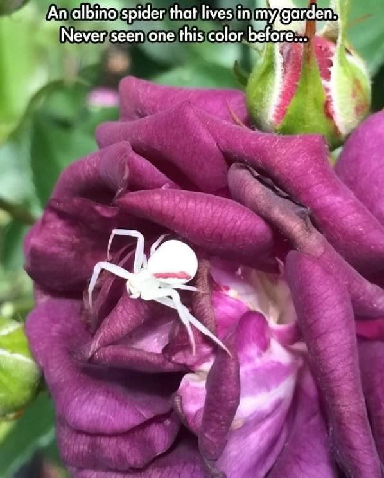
Input: For the log: distance between the curled rose petal @ (205, 222) and the albino crab spider @ (158, 276)? Roughly is fine.
Output: about 1 centimetre
Input: what length is the albino crab spider @ (158, 276)
Roughly is fine.
Output: about 2 centimetres
